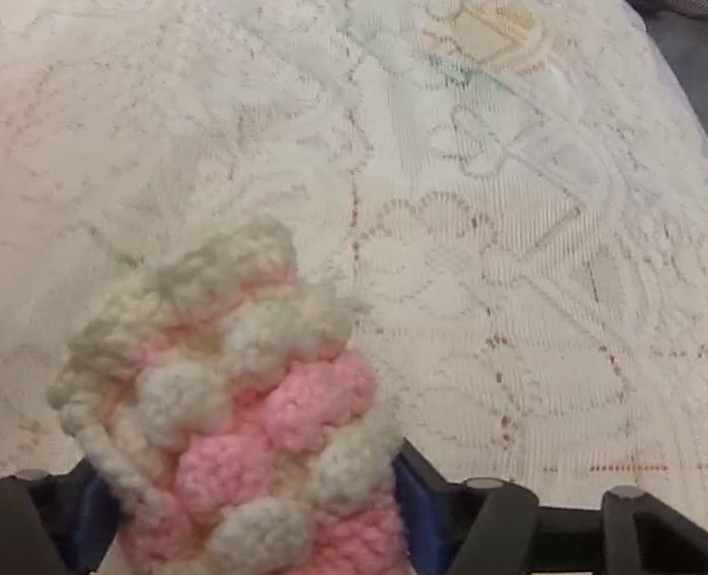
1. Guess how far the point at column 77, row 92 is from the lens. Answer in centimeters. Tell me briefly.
25.3 centimetres or so.
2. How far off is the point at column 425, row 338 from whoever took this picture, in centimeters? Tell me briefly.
20.5 centimetres.
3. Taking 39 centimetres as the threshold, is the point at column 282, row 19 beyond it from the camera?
no
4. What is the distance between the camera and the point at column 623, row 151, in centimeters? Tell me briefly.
Close to 28.7 centimetres.
